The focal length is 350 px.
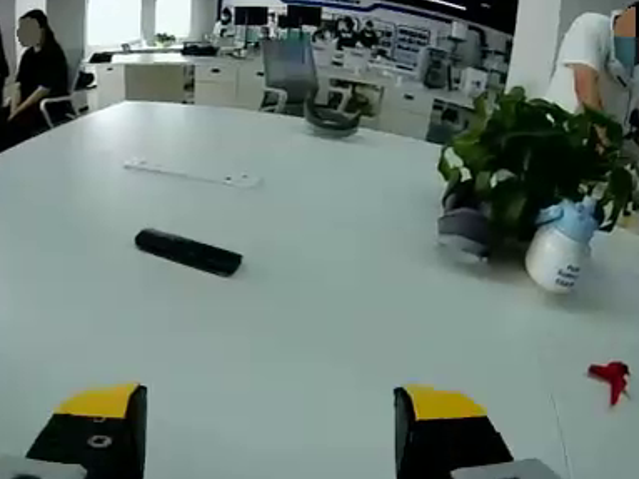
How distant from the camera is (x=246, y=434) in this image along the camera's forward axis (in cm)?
25.2

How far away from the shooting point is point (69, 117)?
5.876ft

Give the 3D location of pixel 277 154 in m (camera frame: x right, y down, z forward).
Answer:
(-0.095, -0.199, 0.799)

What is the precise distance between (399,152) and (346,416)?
0.809 metres

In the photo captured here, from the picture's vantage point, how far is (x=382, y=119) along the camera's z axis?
8.621 ft

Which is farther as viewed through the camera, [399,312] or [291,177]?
[291,177]

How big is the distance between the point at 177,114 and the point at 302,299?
0.905 meters

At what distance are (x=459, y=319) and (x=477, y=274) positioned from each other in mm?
122

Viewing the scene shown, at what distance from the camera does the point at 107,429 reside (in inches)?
2.86

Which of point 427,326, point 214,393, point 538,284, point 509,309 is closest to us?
point 214,393

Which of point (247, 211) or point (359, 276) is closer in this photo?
point (359, 276)

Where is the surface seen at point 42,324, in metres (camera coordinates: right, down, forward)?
(-0.295, 0.097, 0.285)

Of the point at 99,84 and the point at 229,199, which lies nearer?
the point at 229,199

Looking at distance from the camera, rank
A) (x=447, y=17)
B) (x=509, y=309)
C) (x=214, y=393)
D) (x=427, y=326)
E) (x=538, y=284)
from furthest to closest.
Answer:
(x=447, y=17)
(x=538, y=284)
(x=509, y=309)
(x=427, y=326)
(x=214, y=393)

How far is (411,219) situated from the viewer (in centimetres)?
61.6

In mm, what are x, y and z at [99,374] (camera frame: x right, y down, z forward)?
(-198, 129, 260)

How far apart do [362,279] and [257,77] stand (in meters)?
2.534

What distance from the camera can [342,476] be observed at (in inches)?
9.16

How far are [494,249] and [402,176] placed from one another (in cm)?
30.4

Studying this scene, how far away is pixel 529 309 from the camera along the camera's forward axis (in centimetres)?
44.5

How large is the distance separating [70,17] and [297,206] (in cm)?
476.0

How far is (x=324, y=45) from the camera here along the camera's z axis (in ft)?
10.105

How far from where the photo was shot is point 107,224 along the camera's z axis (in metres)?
0.463
